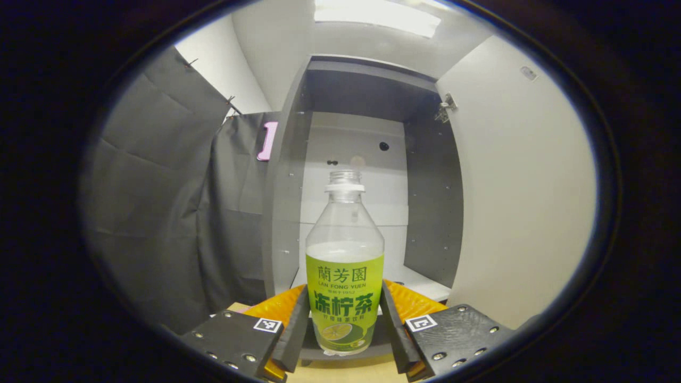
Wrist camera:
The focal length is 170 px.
The spot at x=449, y=129 sits 34.0cm from the camera.
The straight-line distance between the spot at x=276, y=79 and the spot at x=207, y=267 is 280.0cm.
The spot at x=260, y=181 and the spot at x=449, y=129 are 94.6cm apart.
The camera is separated from the spot at x=404, y=185 by 59.2cm.
The segment joining the spot at x=387, y=265 and the spot at x=316, y=153 has a length of 51.3cm.
Between the spot at x=276, y=79 and the spot at x=207, y=267, the one that comes first in depth is the spot at x=207, y=267.
In this image, the depth of the spot at x=387, y=265 is roughly 53.4cm.
The distance between the lens and the spot at x=316, y=153 is 57.2cm.
